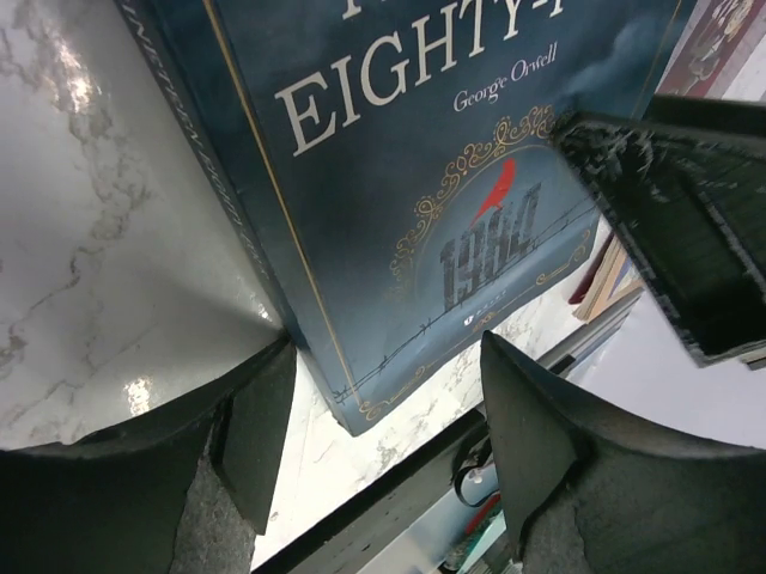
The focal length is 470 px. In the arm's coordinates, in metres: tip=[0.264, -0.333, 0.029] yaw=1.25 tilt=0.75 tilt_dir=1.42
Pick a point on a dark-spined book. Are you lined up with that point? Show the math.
Dark-spined book: at (402, 203)
Spot straight below the gripper: (374, 338)
Gap right in the image ≈ 0.009 m
Gap up in the image ≈ 0.049 m
Image right, in the arm's axes = (cos(yaw), sin(yaw)) = (cos(1.25), sin(1.25)) = (0.315, 0.949)
Image up, in the arm's axes = (-sin(yaw), cos(yaw)) = (-0.949, 0.315)
Move = gap right × image right + gap up × image up = 0.009 × (0.315, 0.949) + 0.049 × (-0.949, 0.315) = (-0.044, 0.024) m
New position = tip + move = (0.264, -0.333) + (-0.044, 0.024) = (0.220, -0.309) m
Length of the move = √((-0.044)² + 0.024²) = 0.050 m
Lined up (within 0.02 m)? 0.050 ≥ 0.02, so no
